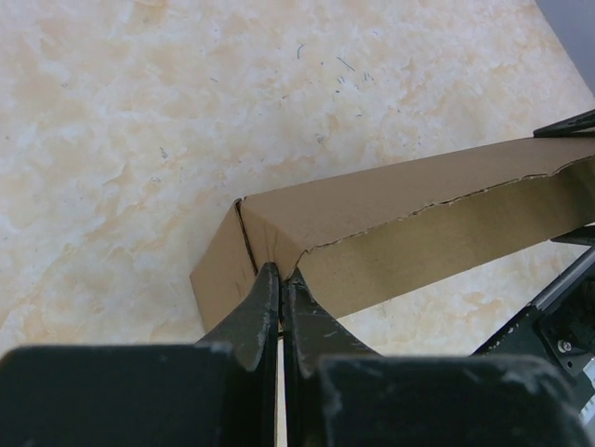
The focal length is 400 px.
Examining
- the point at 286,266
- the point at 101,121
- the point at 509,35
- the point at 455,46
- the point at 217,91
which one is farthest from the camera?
the point at 509,35

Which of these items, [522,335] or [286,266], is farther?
[522,335]

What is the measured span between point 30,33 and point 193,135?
0.519ft

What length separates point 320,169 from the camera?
0.40 meters

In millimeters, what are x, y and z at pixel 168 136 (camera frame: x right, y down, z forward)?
(-114, -77, 351)

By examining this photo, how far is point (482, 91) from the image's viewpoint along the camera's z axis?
1.685ft

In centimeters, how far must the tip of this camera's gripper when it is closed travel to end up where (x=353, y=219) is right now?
3.4

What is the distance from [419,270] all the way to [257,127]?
23.1cm

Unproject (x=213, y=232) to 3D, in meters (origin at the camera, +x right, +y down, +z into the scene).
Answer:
(-0.073, 0.008, 0.346)

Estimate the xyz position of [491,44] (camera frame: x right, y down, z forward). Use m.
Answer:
(0.259, -0.240, 0.543)

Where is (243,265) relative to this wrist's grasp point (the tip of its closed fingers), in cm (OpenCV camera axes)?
(-1.9, 0.0, 3.2)

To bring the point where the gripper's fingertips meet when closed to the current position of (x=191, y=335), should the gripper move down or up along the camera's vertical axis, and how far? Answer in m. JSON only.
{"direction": "down", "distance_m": 0.071}

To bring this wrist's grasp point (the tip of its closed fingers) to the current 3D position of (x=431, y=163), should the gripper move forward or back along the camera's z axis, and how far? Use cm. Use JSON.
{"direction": "forward", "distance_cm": 6.3}

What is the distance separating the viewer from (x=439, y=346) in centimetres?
40.1

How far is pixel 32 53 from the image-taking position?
325 mm

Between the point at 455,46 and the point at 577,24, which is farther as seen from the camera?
the point at 577,24

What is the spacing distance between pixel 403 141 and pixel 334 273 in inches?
11.64

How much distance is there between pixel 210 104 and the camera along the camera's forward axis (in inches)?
14.69

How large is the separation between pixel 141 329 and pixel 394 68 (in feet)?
1.26

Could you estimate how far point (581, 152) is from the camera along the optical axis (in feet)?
0.71

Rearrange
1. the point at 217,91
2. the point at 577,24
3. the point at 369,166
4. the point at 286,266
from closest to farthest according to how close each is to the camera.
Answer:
the point at 286,266
the point at 217,91
the point at 369,166
the point at 577,24

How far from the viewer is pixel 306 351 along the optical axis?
2.91 inches

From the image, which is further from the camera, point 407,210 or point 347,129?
point 347,129

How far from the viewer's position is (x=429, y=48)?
1.633 ft

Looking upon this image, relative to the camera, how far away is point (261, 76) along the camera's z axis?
40.0cm

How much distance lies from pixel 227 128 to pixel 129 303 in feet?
0.58

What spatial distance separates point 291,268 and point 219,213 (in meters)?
0.23
